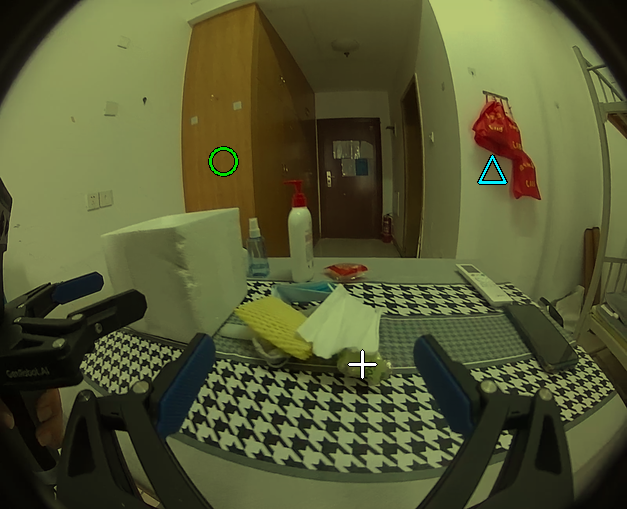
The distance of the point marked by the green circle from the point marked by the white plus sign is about 62.6 inches.
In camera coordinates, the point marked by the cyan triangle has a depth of 40.5 inches.
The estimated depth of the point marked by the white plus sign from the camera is 8.1 inches.
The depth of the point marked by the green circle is 55.9 inches.
